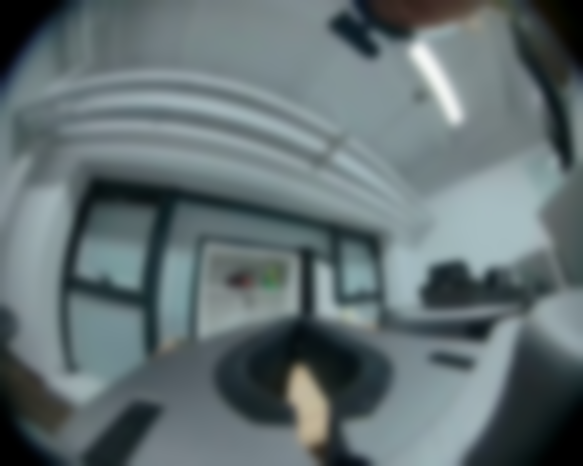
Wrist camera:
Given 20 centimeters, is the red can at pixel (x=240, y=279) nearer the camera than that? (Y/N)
N
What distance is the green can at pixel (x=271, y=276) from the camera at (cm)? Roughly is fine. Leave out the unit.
62
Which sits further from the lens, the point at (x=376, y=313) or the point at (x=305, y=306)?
point at (x=376, y=313)
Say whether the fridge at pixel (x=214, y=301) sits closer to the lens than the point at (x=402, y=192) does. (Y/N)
Y
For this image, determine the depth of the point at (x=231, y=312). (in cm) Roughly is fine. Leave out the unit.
60
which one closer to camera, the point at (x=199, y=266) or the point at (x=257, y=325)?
point at (x=257, y=325)
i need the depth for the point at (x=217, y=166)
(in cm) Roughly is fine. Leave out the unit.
100
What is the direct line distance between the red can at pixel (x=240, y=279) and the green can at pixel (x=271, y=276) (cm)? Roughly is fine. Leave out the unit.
14
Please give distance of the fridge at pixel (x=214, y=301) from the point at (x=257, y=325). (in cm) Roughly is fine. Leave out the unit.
64
